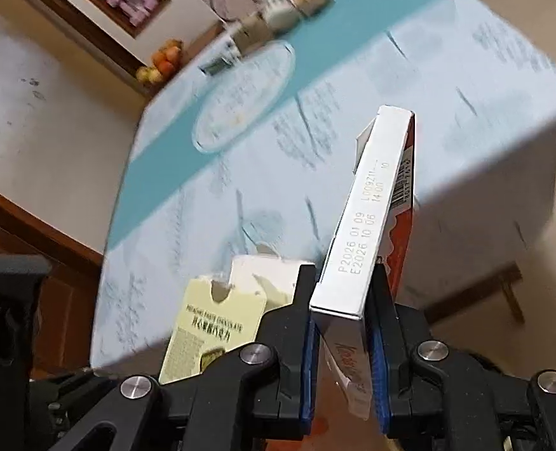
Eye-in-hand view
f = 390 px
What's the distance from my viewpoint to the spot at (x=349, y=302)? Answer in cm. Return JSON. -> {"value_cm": 8.6}
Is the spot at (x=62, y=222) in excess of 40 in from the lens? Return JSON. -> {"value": true}
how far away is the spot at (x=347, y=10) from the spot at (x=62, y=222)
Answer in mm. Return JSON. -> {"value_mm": 2333}
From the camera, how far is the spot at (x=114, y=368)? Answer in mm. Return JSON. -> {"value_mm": 473}
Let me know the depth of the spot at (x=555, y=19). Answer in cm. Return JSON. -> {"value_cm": 94.8}
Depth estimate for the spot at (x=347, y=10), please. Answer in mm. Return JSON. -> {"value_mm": 461}
